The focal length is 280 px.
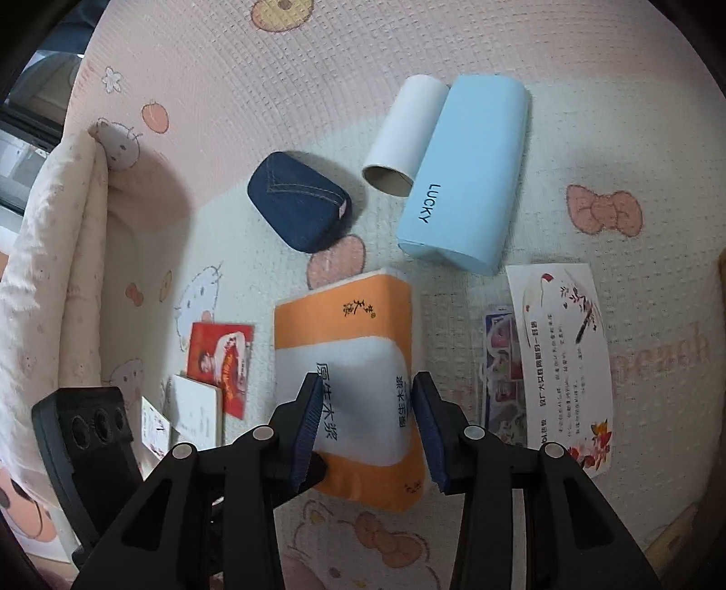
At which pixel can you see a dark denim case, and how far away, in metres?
[297, 207], 0.192 metres

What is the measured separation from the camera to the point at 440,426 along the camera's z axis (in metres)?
0.08

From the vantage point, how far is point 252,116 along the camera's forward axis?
0.25 metres

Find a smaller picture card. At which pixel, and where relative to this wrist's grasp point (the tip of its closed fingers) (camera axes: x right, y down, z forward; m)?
(499,368), offset (0.066, -0.005, -0.005)

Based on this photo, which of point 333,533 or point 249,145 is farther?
point 249,145

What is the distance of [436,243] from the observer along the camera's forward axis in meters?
0.13

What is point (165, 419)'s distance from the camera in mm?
265

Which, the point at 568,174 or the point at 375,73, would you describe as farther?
the point at 375,73

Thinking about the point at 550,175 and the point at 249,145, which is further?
the point at 249,145

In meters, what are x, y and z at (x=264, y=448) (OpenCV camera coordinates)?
(-0.029, 0.042, 0.070)

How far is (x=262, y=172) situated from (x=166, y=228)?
0.40 m

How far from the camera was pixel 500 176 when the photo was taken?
0.407ft

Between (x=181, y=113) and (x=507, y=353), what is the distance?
457 millimetres

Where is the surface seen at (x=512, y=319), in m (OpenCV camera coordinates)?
(0.075, 0.007, 0.127)

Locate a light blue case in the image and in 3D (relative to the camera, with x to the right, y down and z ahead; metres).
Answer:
(468, 170), at (0.055, -0.071, 0.129)

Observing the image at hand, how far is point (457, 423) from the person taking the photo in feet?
0.27

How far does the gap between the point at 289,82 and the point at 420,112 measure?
0.550 ft

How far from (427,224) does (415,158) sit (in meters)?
0.05

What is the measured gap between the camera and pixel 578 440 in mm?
89

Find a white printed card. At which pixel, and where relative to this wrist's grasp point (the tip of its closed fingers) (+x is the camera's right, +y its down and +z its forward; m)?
[563, 363], offset (0.091, -0.010, -0.026)

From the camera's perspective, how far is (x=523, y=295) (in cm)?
12.2

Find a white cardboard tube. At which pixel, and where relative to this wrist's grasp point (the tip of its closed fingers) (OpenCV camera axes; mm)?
[404, 136], offset (24, -141, 20)
